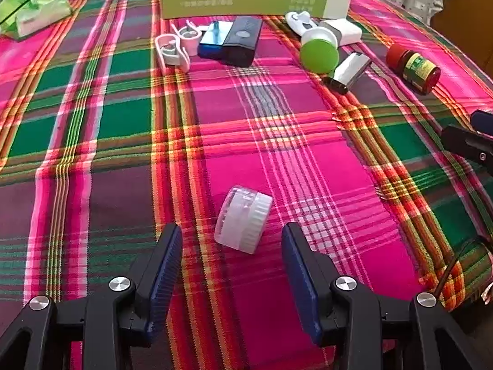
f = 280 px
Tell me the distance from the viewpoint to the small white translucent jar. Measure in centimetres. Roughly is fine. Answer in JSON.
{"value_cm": 11}
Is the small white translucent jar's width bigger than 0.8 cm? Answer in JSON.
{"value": true}
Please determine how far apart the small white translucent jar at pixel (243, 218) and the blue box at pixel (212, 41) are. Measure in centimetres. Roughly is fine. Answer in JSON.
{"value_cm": 17}
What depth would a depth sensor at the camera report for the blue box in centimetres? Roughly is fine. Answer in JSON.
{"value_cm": 22}
